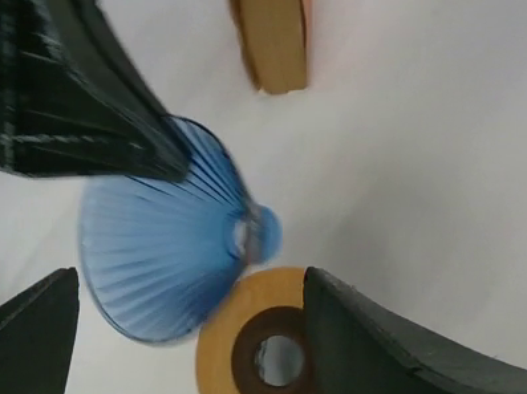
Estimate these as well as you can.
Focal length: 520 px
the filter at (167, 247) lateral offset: left 0.011 meters
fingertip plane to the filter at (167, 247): 0.062 meters
